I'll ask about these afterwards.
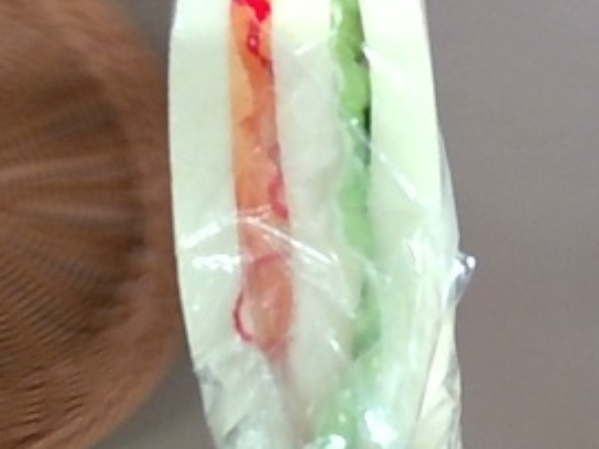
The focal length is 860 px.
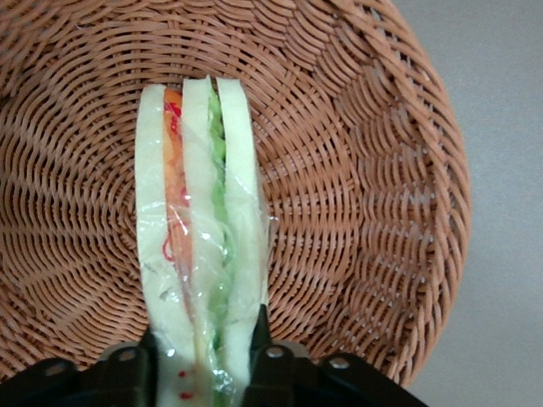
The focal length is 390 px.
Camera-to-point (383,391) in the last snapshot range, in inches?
4.0

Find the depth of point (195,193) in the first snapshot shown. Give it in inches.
5.6

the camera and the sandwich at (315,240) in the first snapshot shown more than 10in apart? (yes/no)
No.

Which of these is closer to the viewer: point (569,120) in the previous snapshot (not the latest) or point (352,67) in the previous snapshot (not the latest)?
point (352,67) in the previous snapshot (not the latest)

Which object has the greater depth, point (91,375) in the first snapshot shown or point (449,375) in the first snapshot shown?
point (91,375) in the first snapshot shown

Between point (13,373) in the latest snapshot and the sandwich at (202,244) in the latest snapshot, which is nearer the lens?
sandwich at (202,244) in the latest snapshot

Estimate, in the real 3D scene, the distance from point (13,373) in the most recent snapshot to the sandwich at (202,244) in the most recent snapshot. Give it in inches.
6.7

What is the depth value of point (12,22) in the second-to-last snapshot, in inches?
17.4

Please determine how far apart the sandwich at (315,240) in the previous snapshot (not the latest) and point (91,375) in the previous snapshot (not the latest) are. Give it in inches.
13.9

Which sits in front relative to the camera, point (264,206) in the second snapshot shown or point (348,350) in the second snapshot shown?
point (264,206) in the second snapshot shown

